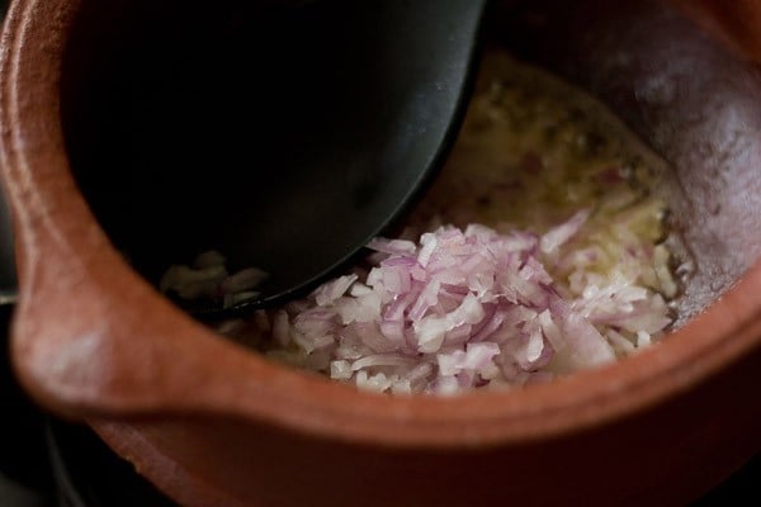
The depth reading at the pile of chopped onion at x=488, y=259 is 29.7 centimetres.
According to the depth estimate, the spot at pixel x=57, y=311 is 23.5 centimetres from the camera.
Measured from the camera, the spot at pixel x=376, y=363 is 28.7 centimetres away.
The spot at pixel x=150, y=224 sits 31.9 centimetres from the camera.
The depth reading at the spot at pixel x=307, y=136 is 33.5 centimetres.
